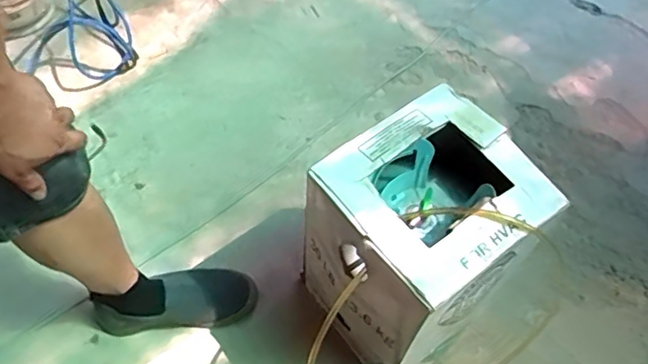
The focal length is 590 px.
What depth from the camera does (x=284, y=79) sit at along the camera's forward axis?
133.4cm

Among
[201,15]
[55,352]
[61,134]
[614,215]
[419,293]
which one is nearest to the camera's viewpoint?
[61,134]

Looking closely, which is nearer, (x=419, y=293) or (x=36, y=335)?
(x=419, y=293)

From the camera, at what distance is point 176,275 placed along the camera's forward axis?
1.07 metres

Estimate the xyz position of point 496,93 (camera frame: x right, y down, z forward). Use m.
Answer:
(0.391, -0.202, 1.332)

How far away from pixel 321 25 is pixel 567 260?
2.519 feet

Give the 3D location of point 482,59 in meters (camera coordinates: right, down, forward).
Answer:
(0.370, -0.285, 1.368)

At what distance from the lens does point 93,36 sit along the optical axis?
1388 mm

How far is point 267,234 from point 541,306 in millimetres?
536

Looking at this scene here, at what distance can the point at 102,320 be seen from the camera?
104.9 centimetres

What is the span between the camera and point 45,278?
119.5cm

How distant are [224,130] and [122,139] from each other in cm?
21.2

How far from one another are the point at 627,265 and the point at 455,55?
59.8cm

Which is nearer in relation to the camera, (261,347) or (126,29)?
(261,347)

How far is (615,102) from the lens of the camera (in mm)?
1270

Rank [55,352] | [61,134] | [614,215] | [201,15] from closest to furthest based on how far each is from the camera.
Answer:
[61,134]
[55,352]
[614,215]
[201,15]

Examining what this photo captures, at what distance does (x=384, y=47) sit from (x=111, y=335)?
843 millimetres

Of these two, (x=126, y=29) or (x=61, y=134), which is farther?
(x=126, y=29)

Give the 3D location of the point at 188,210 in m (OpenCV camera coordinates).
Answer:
(-0.273, 0.057, 1.195)

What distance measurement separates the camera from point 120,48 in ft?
4.51

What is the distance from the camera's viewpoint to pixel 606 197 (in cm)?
117.5

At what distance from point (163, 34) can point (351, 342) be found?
0.85m

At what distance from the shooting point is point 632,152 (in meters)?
1.23
